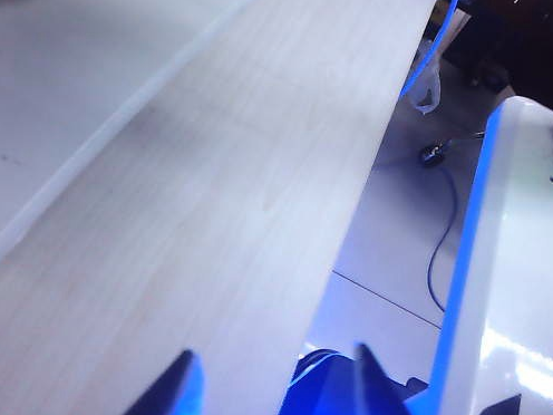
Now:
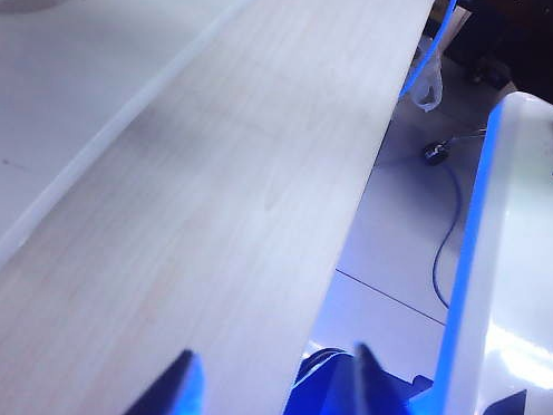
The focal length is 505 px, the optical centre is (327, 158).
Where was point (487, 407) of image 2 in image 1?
[482, 411]
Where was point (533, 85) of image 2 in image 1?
[531, 90]
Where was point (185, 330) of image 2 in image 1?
[182, 329]
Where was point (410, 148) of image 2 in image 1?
[408, 150]
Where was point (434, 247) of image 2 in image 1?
[429, 248]
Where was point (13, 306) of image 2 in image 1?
[9, 302]
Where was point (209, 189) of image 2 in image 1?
[207, 188]
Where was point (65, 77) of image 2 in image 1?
[65, 73]
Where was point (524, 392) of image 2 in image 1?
[518, 396]
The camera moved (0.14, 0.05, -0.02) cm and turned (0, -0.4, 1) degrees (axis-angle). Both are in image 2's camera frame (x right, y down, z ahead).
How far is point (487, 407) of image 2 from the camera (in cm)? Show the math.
Match in image 1: (482, 411)
Lens distortion: small
With the camera's turn undone = (482, 411) rotated by (0, 0.4, -1) degrees = (490, 409)
Disparity in x = 490 - 487 = 3 px, too small to triangulate
Depth by eye ≈ 30.9 cm
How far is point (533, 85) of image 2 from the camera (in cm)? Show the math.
Match in image 1: (531, 90)
Lens distortion: small
With the camera's turn undone = (531, 90) rotated by (0, 0.4, -1) degrees = (534, 86)
Disparity in x = 534 - 533 = 1 px, too small to triangulate
Depth by eye ≈ 112.3 cm
